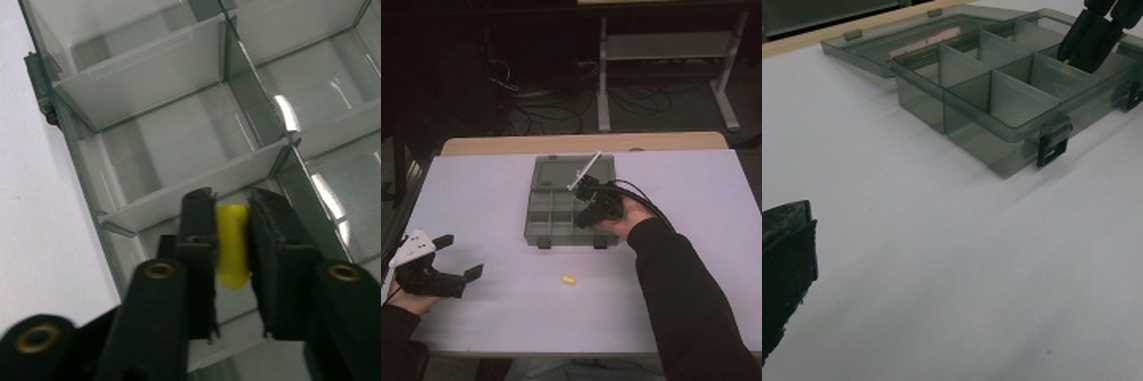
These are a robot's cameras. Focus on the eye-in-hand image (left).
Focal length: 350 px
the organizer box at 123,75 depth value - 12.2 cm
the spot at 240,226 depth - 9.1 cm
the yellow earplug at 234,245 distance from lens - 8.9 cm
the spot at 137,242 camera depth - 14.4 cm
